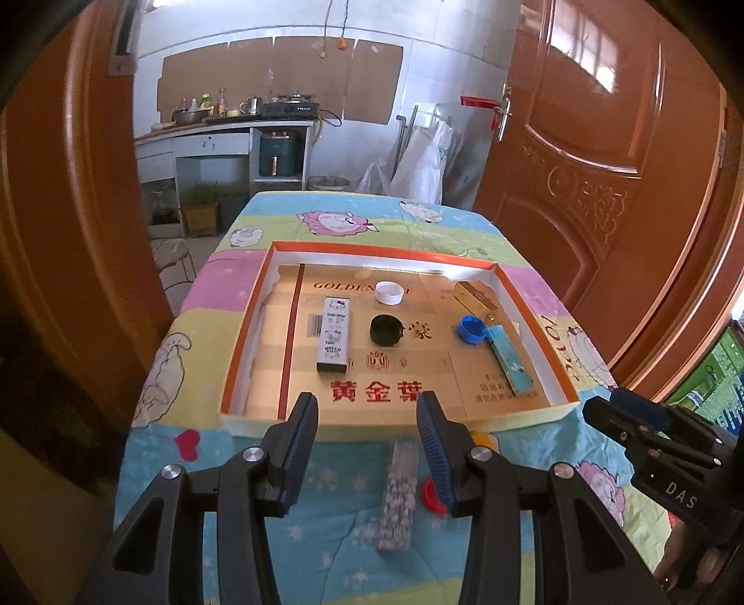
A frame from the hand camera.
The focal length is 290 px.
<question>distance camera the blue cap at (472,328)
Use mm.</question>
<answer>I'd say 288 mm.</answer>
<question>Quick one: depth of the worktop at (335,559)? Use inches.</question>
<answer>It's about 5.2 in away.</answer>
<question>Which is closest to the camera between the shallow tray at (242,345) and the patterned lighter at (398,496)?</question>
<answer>The patterned lighter, by the look of it.</answer>
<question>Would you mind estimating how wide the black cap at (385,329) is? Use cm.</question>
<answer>The black cap at (385,329): about 3.2 cm.</answer>
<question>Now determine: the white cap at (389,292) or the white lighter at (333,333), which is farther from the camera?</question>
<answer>My answer is the white cap.</answer>
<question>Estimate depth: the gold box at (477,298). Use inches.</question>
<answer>12.2 in from the camera.</answer>
